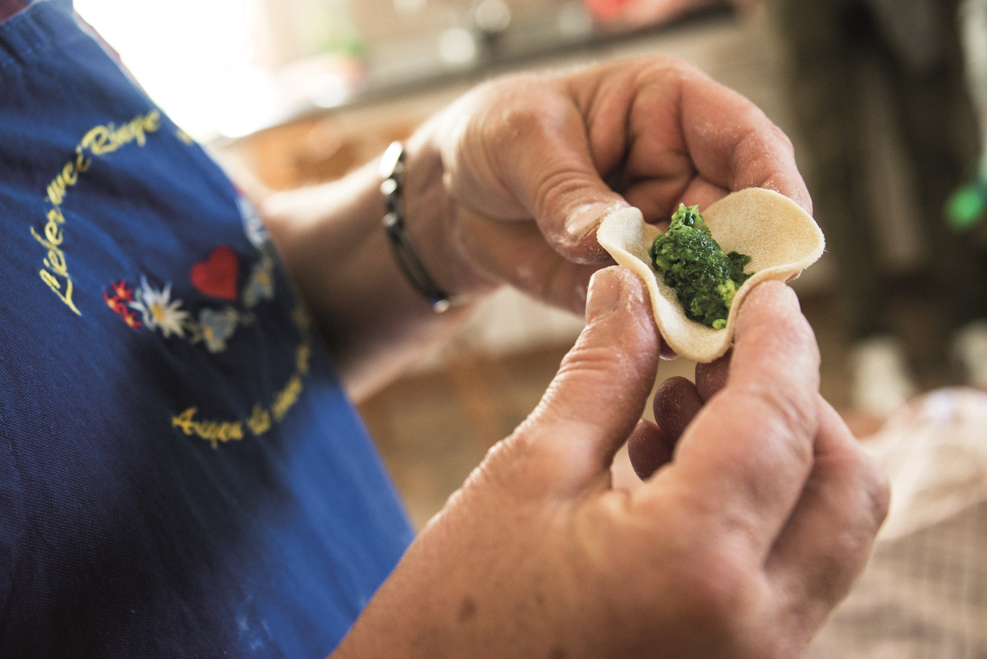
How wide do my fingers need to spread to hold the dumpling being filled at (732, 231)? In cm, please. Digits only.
4.8
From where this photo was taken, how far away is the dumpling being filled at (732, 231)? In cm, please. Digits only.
24.9
